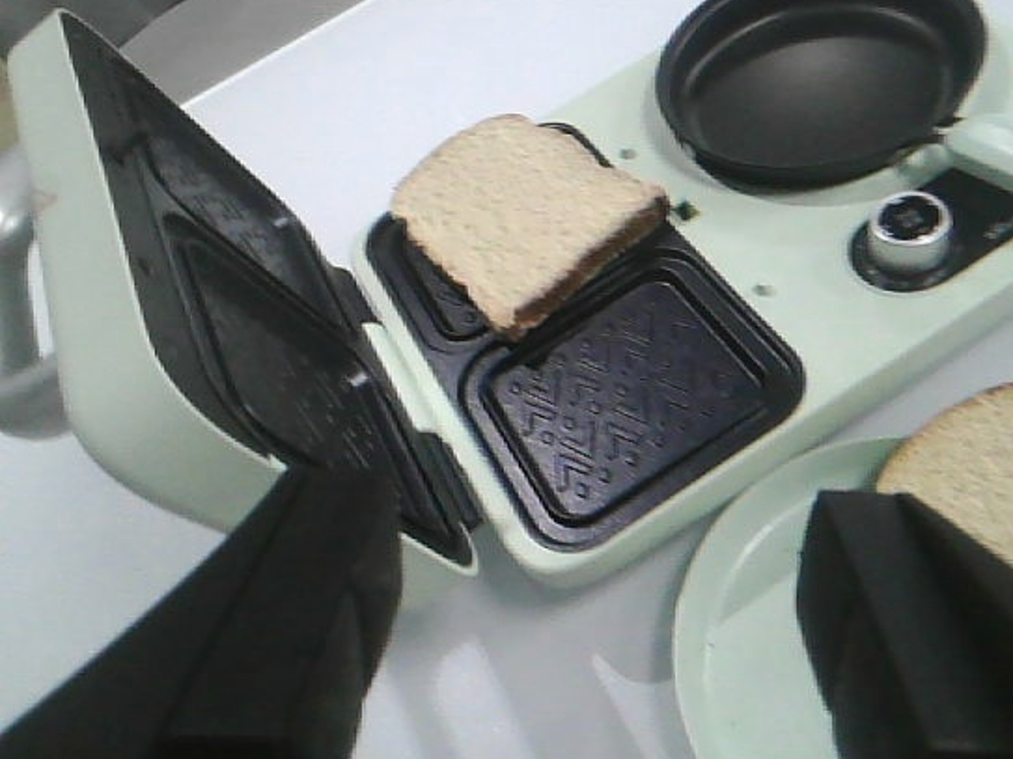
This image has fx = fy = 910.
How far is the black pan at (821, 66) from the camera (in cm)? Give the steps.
True size ≈ 16.3 cm
Edges: (666, 120), (979, 16)
Size in pixels = √((979 - 666)² + (120 - 16)²) = 330 px
Distance = focal length · true size / size in pixels = 910 · 16.3 / 330 = 44.9 cm
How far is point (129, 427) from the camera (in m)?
0.22
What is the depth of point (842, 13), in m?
0.52
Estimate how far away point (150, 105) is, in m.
0.38
